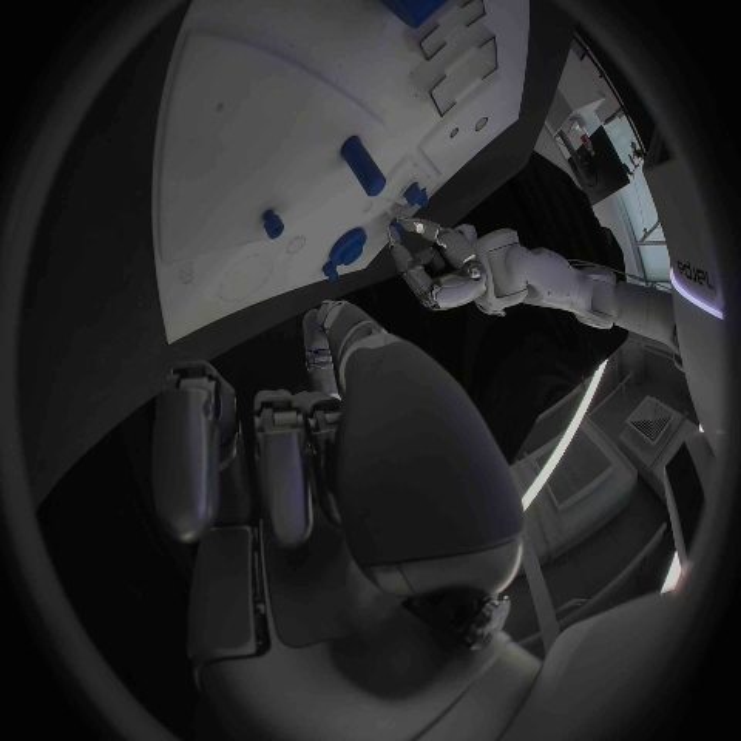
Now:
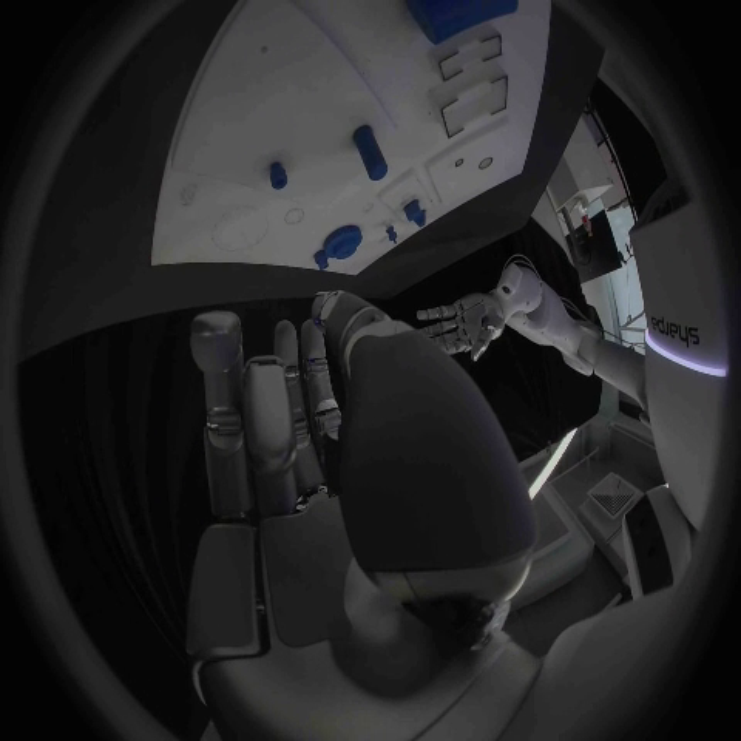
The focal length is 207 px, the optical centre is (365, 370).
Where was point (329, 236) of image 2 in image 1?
[334, 247]
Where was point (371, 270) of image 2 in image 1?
[380, 257]
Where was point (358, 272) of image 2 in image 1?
[367, 265]
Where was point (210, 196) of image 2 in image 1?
[208, 265]
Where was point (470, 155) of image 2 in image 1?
[464, 121]
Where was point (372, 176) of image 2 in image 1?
[372, 193]
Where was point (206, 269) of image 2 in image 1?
[221, 322]
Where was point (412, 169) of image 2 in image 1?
[407, 155]
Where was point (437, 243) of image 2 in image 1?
[442, 210]
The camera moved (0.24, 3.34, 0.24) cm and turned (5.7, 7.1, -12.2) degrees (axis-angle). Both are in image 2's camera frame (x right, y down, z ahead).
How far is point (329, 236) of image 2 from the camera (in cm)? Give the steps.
Same point in image 1: (334, 247)
Lens distortion: too large to triangulate
Depth by eye ~ 26.9 cm
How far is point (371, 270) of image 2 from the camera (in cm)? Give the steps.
Same point in image 1: (380, 257)
Lens distortion: too large to triangulate
Depth by eye ~ 48.3 cm
